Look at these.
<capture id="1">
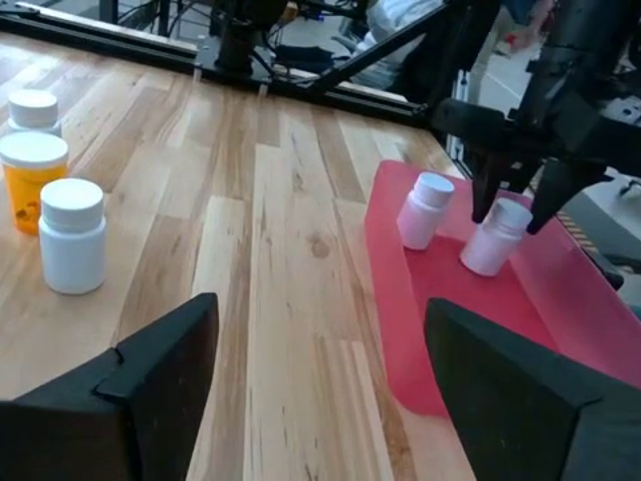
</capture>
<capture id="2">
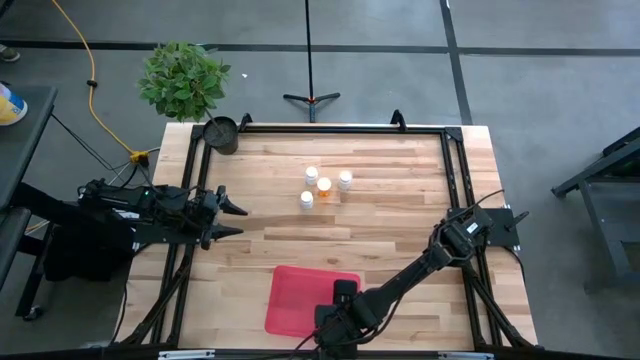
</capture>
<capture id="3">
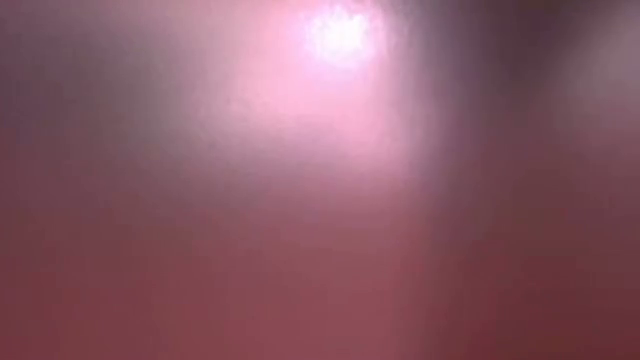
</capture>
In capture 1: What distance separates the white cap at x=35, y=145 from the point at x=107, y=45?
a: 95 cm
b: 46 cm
b

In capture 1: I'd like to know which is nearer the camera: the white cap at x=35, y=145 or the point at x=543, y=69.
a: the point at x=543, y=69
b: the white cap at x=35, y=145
b

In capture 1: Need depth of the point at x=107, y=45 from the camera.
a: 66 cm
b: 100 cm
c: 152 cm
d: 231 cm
a

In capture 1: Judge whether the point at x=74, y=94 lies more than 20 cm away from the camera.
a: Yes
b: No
a

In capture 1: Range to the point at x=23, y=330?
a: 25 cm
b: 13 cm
a

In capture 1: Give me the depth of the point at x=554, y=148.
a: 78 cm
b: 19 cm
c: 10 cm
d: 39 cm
d

